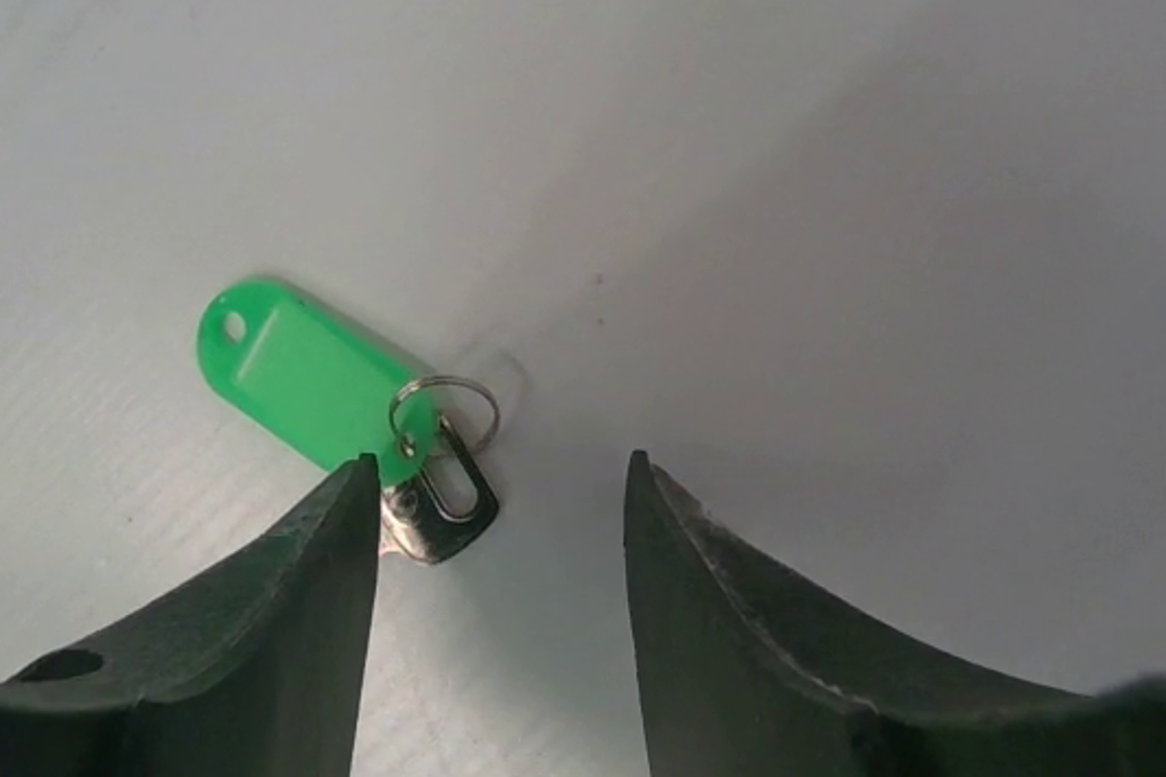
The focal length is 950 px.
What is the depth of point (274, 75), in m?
0.170
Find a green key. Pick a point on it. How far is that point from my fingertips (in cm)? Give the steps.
Where the fingertips would meet: at (498, 482), depth ≈ 14.9 cm
Green key: at (292, 364), depth ≈ 16.6 cm
Forward = object depth − fingertip depth = 16.6 − 14.9 = 1.7 cm
Right of the fingertips ≈ -3.6 cm
Down from the fingertips ≈ -1.9 cm
Total distance = √(forward² + right² + down²) = √(1.7² + (-3.6)² + (-1.9)²) = 4.4 cm
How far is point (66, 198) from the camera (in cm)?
17.9
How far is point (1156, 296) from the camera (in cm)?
13.8
